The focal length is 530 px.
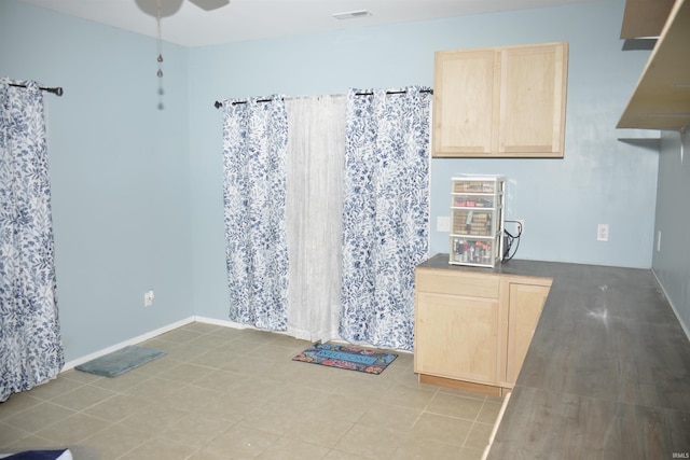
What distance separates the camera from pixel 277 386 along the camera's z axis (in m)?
3.67

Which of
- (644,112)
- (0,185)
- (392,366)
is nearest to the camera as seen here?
(644,112)

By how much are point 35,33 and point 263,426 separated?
3007mm

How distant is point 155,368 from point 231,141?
6.59 feet

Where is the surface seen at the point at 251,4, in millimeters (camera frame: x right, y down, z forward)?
(-631, -1525, 3580)

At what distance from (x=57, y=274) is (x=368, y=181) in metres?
2.39

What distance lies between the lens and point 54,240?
3758 millimetres

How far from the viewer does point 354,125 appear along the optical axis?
4176 mm

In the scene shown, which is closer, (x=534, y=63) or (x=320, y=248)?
(x=534, y=63)

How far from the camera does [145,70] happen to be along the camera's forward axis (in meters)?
4.45

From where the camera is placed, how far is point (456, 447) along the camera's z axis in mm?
2848

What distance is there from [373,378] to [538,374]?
218cm

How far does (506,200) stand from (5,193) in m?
3.36

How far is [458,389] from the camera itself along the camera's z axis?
3594mm

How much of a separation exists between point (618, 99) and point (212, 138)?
3.32 meters

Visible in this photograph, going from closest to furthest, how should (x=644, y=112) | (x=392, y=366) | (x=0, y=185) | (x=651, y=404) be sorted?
(x=651, y=404) < (x=644, y=112) < (x=0, y=185) < (x=392, y=366)

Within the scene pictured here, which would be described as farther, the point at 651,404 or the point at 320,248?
the point at 320,248

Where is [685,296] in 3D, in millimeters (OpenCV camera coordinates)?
(1373, 270, 2135)

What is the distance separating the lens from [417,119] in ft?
13.1

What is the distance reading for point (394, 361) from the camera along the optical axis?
4.09 m

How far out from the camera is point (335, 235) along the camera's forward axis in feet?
14.4

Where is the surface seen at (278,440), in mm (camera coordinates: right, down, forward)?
(-369, 1170, 2945)
